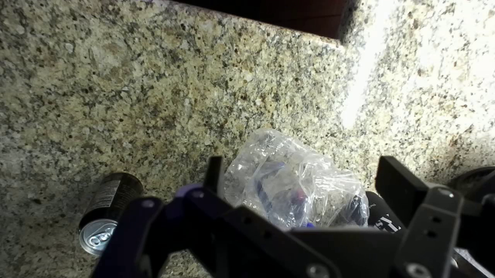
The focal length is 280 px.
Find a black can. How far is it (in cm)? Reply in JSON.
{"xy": [108, 205], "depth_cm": 35.7}
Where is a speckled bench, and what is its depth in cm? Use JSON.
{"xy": [155, 97], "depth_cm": 42.0}
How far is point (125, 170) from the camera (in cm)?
44.8
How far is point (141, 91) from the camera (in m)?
0.413
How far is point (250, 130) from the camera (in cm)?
47.3
